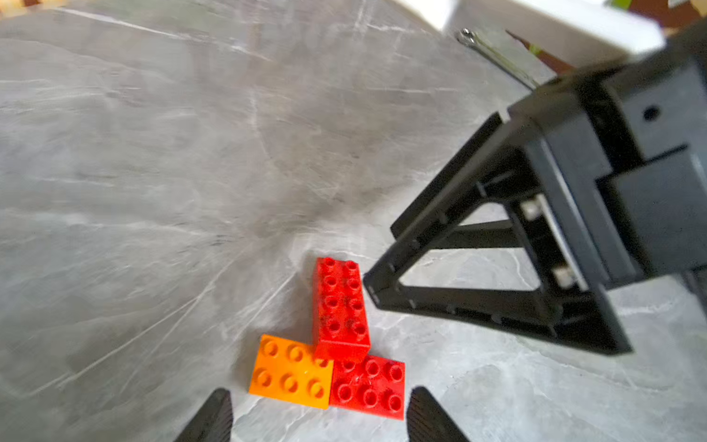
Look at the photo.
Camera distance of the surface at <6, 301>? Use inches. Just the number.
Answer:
6.7
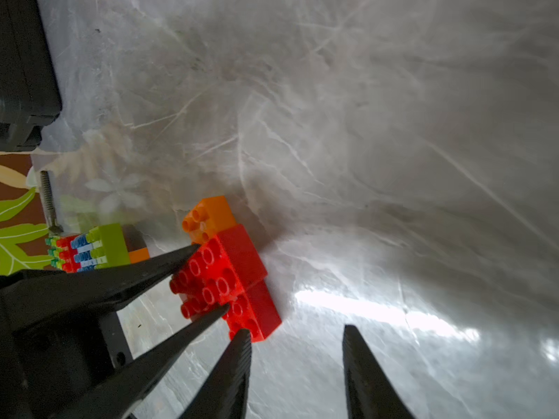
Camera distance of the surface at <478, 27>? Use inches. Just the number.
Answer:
3.2
